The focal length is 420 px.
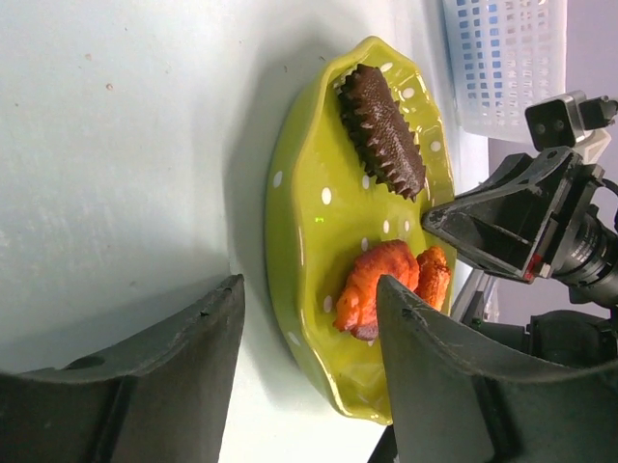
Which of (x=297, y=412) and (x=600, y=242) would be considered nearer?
(x=297, y=412)

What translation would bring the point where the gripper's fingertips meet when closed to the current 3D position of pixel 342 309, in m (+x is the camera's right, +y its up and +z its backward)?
(0.016, -0.015, -0.036)

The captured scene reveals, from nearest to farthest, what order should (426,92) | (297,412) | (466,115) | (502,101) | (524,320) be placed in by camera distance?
(297,412)
(426,92)
(502,101)
(466,115)
(524,320)

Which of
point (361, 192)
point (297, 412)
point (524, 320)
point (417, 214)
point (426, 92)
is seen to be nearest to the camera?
point (297, 412)

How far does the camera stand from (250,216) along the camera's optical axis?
159 mm

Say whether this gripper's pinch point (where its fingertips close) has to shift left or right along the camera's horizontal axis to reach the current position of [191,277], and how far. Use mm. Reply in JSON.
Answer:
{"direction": "left", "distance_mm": 37}

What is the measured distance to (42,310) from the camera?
9.5cm

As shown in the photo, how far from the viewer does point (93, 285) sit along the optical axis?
105 mm

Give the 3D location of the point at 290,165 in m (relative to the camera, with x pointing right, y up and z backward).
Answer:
(-0.007, 0.025, -0.155)

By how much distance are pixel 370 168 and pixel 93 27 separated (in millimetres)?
141

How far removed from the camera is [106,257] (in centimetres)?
10.9

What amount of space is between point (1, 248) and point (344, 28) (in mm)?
198

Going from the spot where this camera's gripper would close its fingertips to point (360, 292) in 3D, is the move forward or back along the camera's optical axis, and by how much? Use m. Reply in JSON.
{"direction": "forward", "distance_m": 0.038}

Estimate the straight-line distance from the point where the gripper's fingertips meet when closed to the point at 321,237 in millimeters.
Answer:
42

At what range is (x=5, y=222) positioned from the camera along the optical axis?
3.48 inches

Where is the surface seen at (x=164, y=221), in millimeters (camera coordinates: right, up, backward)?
(-43, 3, -125)

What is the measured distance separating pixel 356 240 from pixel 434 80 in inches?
9.58

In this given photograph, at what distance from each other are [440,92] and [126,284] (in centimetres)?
37.8

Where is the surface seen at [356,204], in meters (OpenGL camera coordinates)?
(0.025, 0.014, -0.215)

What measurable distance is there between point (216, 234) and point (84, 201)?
1.90 inches

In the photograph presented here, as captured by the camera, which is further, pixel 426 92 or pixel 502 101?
pixel 502 101

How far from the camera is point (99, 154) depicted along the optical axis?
0.350ft

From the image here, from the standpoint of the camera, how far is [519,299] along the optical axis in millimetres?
769

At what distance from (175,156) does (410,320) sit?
0.084 m

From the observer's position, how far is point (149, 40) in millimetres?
119

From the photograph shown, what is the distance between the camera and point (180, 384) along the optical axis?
81 mm

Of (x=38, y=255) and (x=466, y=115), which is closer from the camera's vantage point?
(x=38, y=255)
